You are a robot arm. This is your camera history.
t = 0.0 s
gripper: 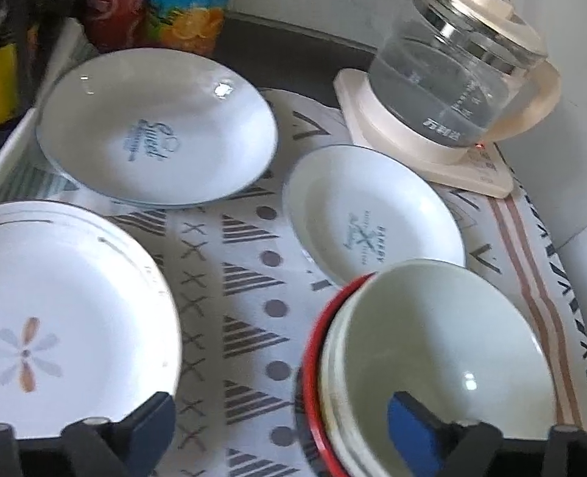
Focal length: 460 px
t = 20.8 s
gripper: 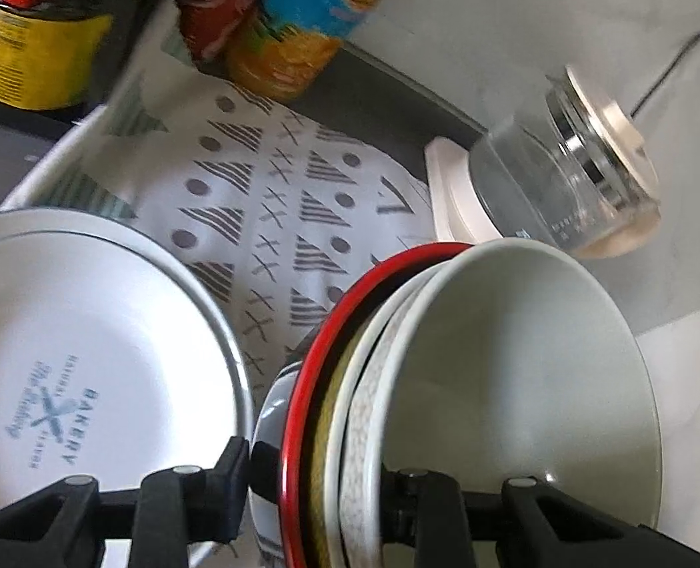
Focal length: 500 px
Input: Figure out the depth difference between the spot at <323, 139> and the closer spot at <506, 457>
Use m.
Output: 0.220
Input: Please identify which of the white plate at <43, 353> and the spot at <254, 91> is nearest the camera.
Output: white plate at <43, 353>
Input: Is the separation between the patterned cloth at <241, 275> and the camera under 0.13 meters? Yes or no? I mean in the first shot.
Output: No.
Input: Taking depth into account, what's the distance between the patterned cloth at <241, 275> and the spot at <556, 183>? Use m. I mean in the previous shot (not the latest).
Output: 0.772
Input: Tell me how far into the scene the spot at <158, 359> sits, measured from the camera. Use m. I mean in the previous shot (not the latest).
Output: 0.251
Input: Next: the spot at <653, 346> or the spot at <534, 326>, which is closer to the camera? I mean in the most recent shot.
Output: spot at <534, 326>
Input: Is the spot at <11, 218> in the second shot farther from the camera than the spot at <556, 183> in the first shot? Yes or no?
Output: No.
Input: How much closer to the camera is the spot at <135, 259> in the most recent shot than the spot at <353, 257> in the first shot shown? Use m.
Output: 0.137
